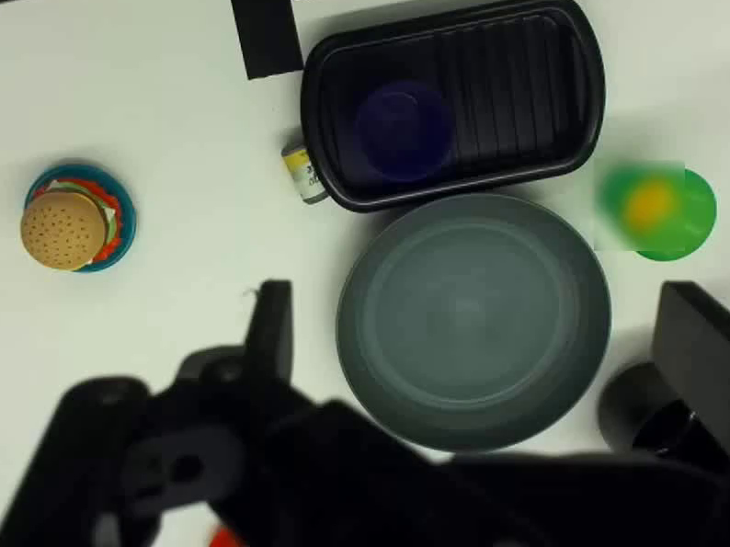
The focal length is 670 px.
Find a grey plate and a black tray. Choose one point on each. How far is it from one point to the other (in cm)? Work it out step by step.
Grey plate: at (474, 306), depth ≈ 64.2 cm
Black tray: at (504, 53), depth ≈ 58.4 cm
Offset across the image ≈ 22.7 cm
Depth offset = 64.2 - 58.4 = 5.8 cm
Straight-line distance = √(offset across the image² + depth offset²) = √(22.7² + 5.8²) = 23.4 cm
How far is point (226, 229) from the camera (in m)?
0.63
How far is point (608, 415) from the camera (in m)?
0.65
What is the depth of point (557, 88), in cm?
59.2
